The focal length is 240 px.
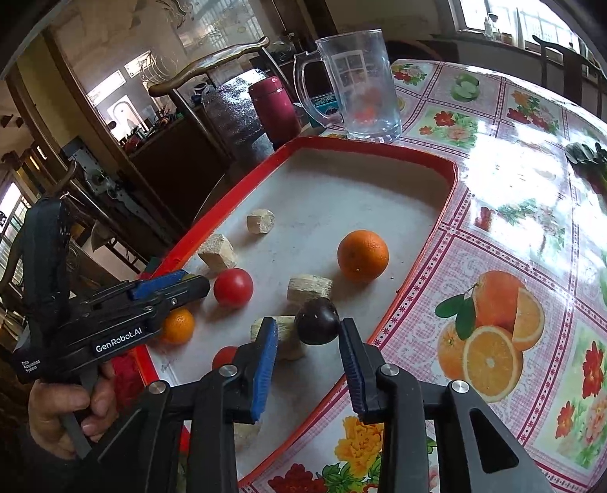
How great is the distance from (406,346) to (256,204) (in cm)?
21.3

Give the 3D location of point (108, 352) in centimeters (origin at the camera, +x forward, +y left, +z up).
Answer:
(9.4, 11.3, -5.8)

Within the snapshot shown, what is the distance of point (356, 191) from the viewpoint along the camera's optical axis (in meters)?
0.228

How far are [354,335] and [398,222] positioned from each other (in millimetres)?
122

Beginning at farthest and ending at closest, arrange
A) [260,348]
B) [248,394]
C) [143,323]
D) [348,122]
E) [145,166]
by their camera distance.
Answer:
[145,166], [348,122], [143,323], [260,348], [248,394]

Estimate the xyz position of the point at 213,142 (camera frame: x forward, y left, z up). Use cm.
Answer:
(59.7, 24.9, 29.3)

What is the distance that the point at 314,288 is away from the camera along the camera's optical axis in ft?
0.497

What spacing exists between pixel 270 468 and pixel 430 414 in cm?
11.3

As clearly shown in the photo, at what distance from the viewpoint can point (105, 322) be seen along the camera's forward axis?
10.3cm

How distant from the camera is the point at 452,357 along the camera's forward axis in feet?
0.374

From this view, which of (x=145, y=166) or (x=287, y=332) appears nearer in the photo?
(x=287, y=332)

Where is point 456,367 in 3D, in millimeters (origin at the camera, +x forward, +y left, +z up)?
(109, -91, -70)

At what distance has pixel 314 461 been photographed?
0.329 feet

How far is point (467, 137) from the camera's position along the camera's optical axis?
235 mm

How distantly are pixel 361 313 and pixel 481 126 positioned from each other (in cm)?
30.7

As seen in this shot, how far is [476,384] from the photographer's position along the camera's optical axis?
0.318 ft

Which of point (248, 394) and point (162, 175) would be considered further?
point (162, 175)

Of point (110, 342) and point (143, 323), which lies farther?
point (143, 323)

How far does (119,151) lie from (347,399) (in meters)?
1.159

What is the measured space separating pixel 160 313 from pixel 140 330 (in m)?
0.022

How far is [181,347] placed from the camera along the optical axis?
182 millimetres

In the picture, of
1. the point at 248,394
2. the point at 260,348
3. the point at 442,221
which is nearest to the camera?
the point at 248,394

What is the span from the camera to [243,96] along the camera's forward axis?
1.901 ft
